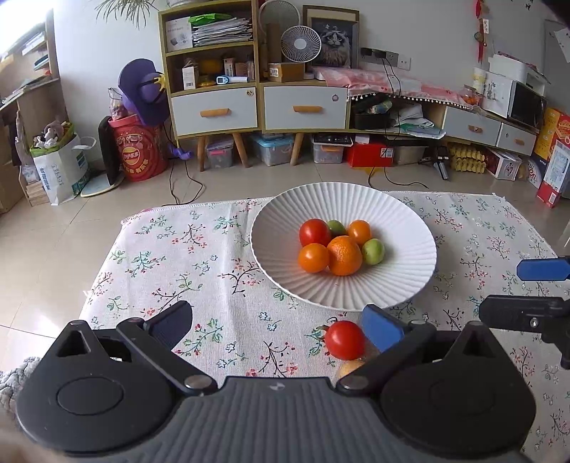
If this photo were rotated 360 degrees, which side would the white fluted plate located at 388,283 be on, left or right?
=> Right.
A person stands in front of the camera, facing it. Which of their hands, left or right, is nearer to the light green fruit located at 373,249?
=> Left.
